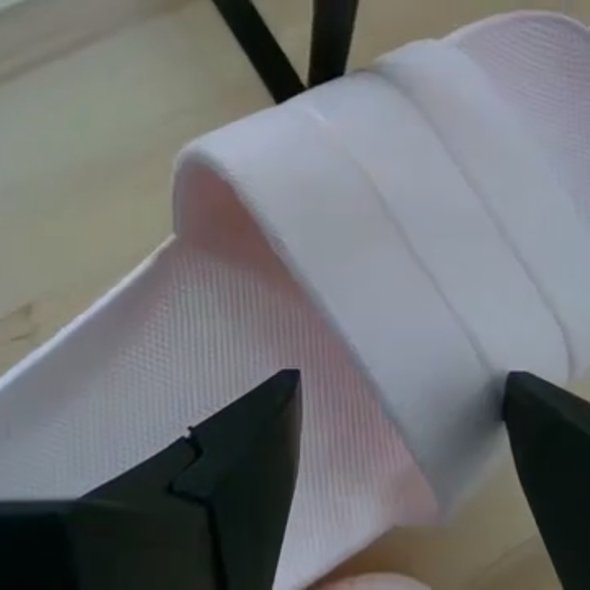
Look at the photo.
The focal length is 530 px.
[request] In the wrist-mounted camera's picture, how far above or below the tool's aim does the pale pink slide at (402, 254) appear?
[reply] 27 millimetres up
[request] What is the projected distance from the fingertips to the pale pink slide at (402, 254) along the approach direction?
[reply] 8 millimetres
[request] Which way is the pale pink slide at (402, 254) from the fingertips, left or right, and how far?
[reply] 1 millimetre to the left
